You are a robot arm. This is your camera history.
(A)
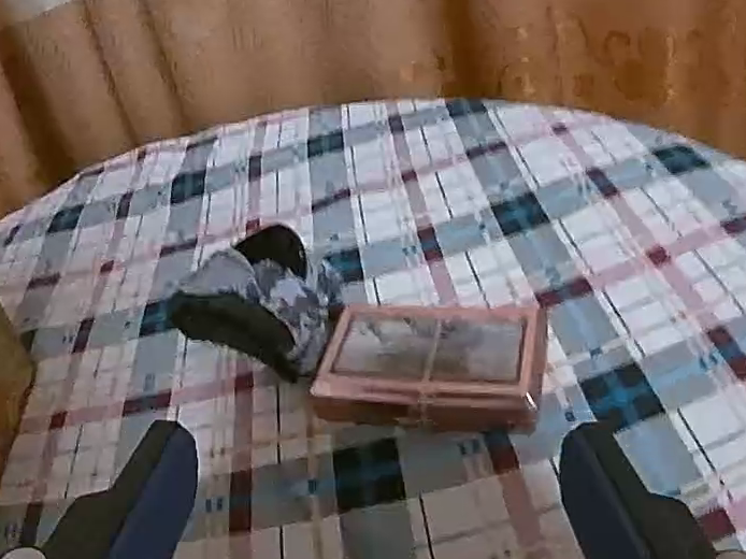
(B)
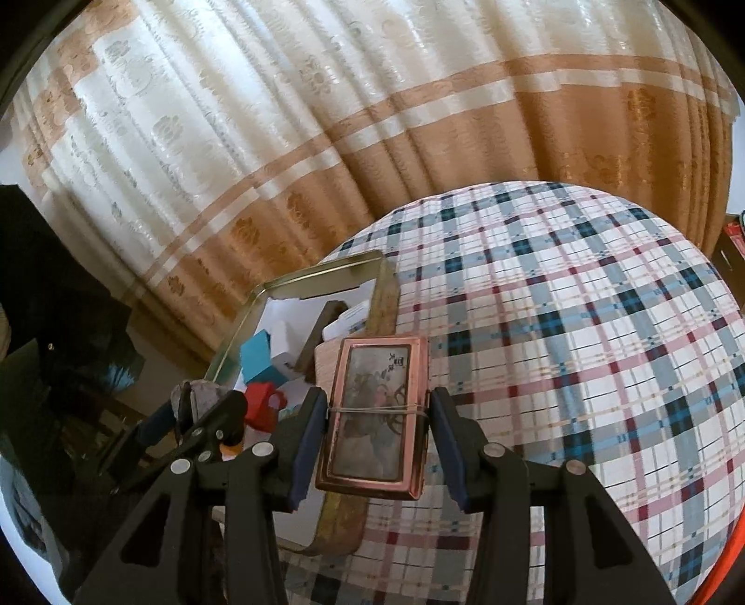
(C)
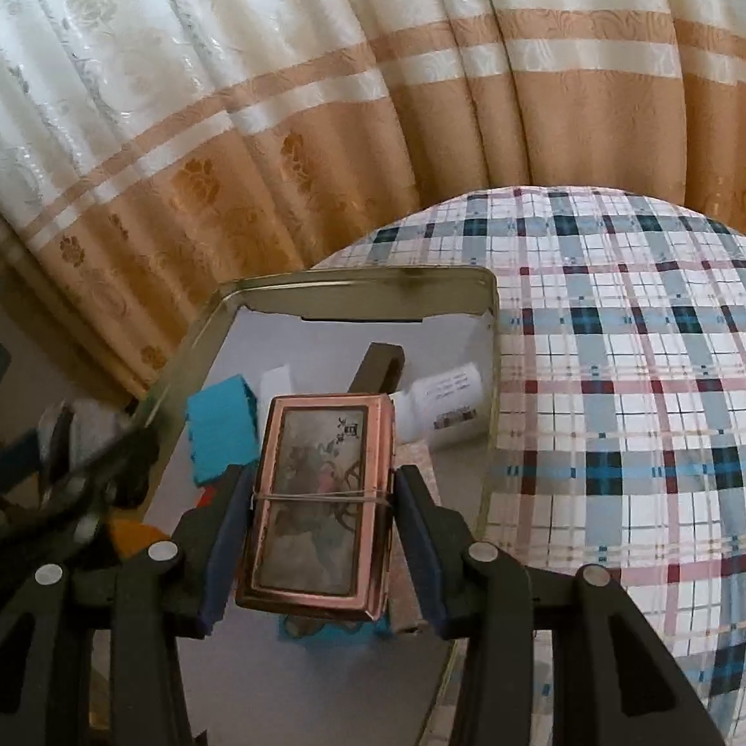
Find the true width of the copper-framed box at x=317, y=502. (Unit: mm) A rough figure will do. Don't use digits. forty millimetres
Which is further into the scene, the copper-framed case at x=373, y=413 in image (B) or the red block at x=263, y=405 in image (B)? the red block
